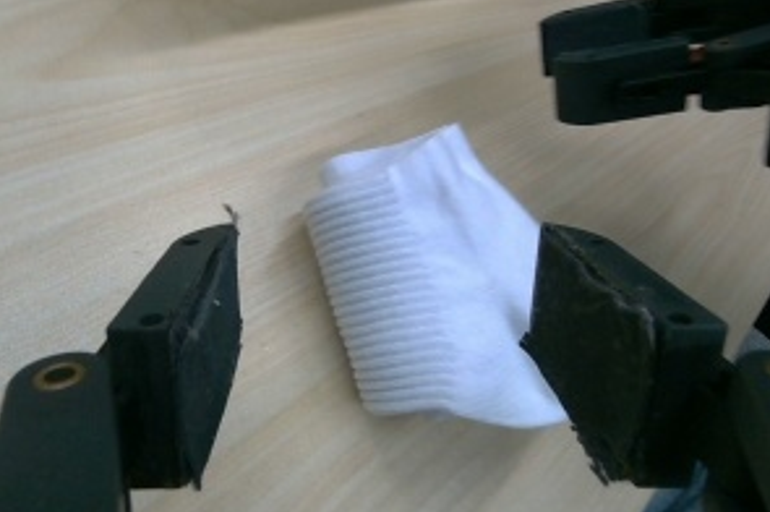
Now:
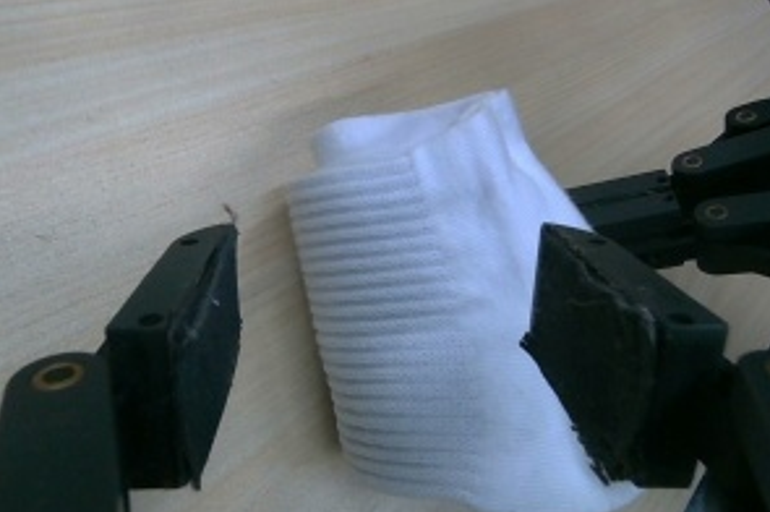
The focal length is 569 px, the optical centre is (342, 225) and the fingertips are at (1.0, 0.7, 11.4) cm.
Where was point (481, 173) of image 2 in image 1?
[437, 179]
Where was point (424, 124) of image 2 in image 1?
[398, 152]
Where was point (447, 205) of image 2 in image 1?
[415, 203]
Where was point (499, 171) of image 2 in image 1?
[450, 176]
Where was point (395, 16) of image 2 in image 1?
[381, 81]
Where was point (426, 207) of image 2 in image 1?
[400, 206]
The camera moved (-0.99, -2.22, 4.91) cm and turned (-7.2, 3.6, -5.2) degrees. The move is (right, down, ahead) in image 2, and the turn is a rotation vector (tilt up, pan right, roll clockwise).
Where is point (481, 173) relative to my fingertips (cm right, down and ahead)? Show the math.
Same point in image 1: (437, 179)
Lens distortion: small
With the camera's turn undone = (437, 179) rotated by (7.2, -3.6, 5.2) degrees = (409, 114)
Disparity in x = 409 - 481 = -72 px
Pixels from centre = 409 - 342 = 67 px
Depth = (focal length * move right - pixels from centre * move ahead) / disparity = (569 * (-0.99) - 67 * 4.91) / (-72) = (-563.31 - 328.97) / (-72) = -892.28 / (-72) = 12.4 cm
Right of the camera = (x - centre x) * depth / focal length = (481 - 342) * 12.4 / 569 = 3.0 cm
Down from the camera = (y - centre y) * depth / focal length = (173 - 225) * 12.4 / 569 = -1.1 cm
Offset = (right, down, depth) - fingertips = (3.0, -1.1, 12.4) - (1.0, 0.7, 11.4) = (2.0, -1.8, 1.0) cm
Is that point where the fingertips would close? no
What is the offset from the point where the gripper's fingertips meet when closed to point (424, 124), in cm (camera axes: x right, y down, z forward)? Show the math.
Same point in image 1: (398, 152)
Lens distortion: small
With the camera's turn undone = (398, 152) rotated by (7.2, -3.6, 5.2) degrees = (373, 82)
Disparity in x = 373 - 424 = -51 px
Pixels from centre = 373 - 342 = 31 px
Depth = (focal length * move right - pixels from centre * move ahead) / disparity = (569 * (-0.99) - 31 * 4.91) / (-51) = (-563.31 - 152.21) / (-51) = -715.52 / (-51) = 14.0 cm
Right of the camera = (x - centre x) * depth / focal length = (424 - 342) * 14.0 / 569 = 2.0 cm
Down from the camera = (y - centre y) * depth / focal length = (124 - 225) * 14.0 / 569 = -2.5 cm
Offset = (right, down, depth) - fingertips = (2.0, -2.5, 14.0) - (1.0, 0.7, 11.4) = (1.0, -3.2, 2.6) cm
Is that point where the fingertips would close? no
